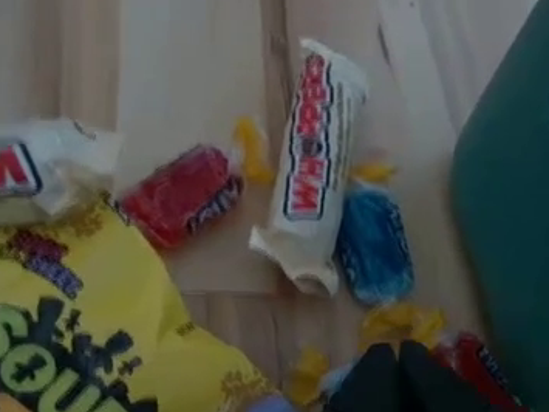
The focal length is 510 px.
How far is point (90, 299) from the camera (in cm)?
10.1
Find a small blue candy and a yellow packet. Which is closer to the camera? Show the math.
Small blue candy: at (371, 245), depth ≈ 13.7 cm
Yellow packet: at (31, 372), depth ≈ 9.2 cm
Depths: 9.2 < 13.7
Closer to the camera: yellow packet
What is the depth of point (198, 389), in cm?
10.4
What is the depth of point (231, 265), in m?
0.13
